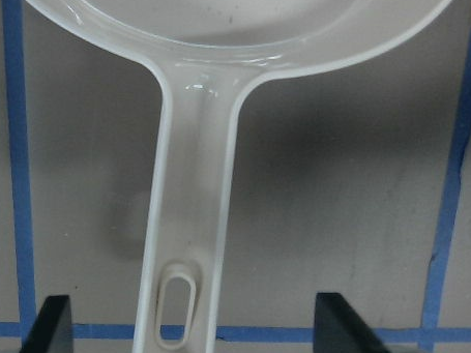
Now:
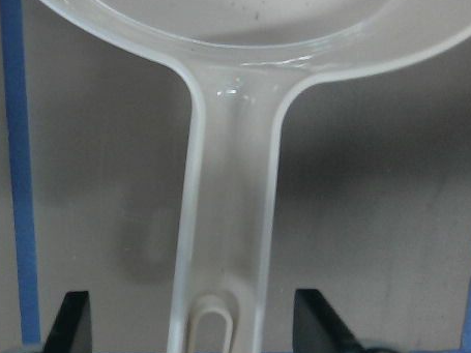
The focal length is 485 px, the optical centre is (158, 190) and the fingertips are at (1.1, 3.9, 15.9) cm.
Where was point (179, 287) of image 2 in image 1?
[148, 255]
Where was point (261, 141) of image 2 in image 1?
[221, 130]
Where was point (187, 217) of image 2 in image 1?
[156, 196]
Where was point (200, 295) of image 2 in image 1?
[168, 263]
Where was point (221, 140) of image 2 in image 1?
[187, 129]
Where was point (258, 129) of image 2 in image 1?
[218, 120]
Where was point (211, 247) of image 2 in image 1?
[177, 221]
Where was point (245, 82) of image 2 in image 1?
[211, 78]
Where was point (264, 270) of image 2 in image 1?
[221, 239]
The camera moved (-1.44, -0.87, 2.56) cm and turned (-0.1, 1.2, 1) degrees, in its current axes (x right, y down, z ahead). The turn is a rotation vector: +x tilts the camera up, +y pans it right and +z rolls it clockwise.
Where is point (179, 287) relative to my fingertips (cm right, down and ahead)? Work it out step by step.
Match in image 1: (148, 255)
Lens distortion: small
With the camera's turn undone = (148, 255) rotated by (0.1, -1.2, -1) degrees = (139, 254)
Disparity in x = 139 - 179 = -40 px
Pixels from centre = 139 - 158 = -19 px
Depth = (focal length * move right - pixels from centre * move ahead) / disparity = (485 * (-1.44) - (-19) * 2.56) / (-40) = (-698.4 - (-48.64)) / (-40) = -649.76 / (-40) = 16.2 cm
Right of the camera = (x - centre x) * depth / focal length = (179 - 158) * 16.2 / 485 = 0.7 cm
Down from the camera = (y - centre y) * depth / focal length = (287 - 190) * 16.2 / 485 = 3.2 cm
Offset = (right, down, depth) - fingertips = (0.7, 3.2, 16.2) - (1.1, 3.9, 15.9) = (-0.4, -0.7, 0.3) cm
Is that point where the fingertips would close? yes
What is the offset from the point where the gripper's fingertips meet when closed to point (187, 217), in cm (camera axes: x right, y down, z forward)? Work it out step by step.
Match in image 1: (156, 196)
Lens distortion: small
With the camera's turn undone = (156, 196) rotated by (0.1, -1.2, -1) degrees = (146, 195)
Disparity in x = 146 - 187 = -41 px
Pixels from centre = 146 - 158 = -12 px
Depth = (focal length * move right - pixels from centre * move ahead) / disparity = (485 * (-1.44) - (-12) * 2.56) / (-41) = (-698.4 - (-30.72)) / (-41) = -667.68 / (-41) = 16.3 cm
Right of the camera = (x - centre x) * depth / focal length = (187 - 158) * 16.3 / 485 = 1.0 cm
Down from the camera = (y - centre y) * depth / focal length = (217 - 190) * 16.3 / 485 = 0.9 cm
Offset = (right, down, depth) - fingertips = (1.0, 0.9, 16.3) - (1.1, 3.9, 15.9) = (-0.1, -3.0, 0.4) cm
Is that point where the fingertips would close? no
